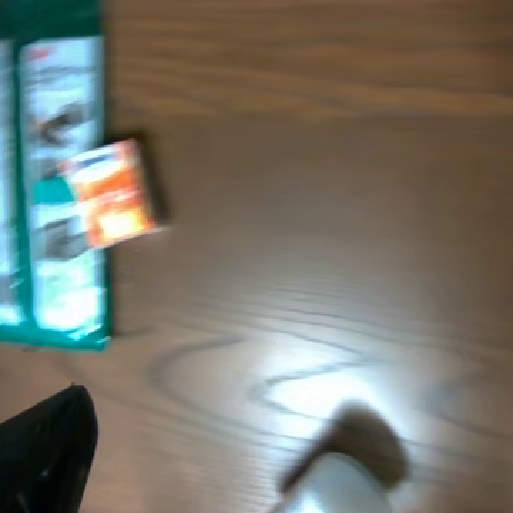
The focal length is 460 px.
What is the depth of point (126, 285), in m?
0.399
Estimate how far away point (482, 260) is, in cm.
33.1
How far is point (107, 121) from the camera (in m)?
0.382
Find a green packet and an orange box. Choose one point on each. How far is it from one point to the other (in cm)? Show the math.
Green packet: at (32, 54), depth ~ 37.9 cm
Orange box: at (104, 173), depth ~ 35.1 cm
Offset in the image plane ~ 12.7 cm
Depth offset = 37.9 - 35.1 = 2.8 cm
Straight-line distance = sqrt(offset in the image plane**2 + depth offset**2) = sqrt(12.7**2 + 2.8**2) = 13.0 cm
